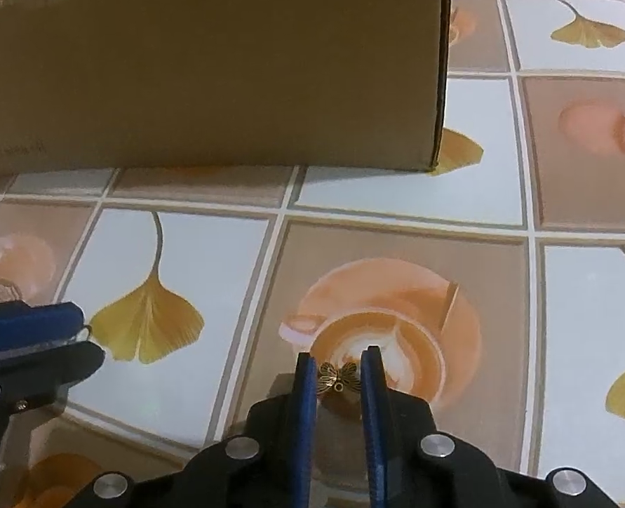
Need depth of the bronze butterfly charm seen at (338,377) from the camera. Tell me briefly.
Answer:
Measured from the camera, the bronze butterfly charm seen at (338,377) is 13.6 cm away.
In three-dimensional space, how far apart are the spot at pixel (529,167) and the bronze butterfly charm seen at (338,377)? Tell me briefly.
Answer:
The spot at pixel (529,167) and the bronze butterfly charm seen at (338,377) are 11.6 cm apart.
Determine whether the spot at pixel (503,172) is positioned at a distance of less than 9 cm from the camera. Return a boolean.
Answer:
false
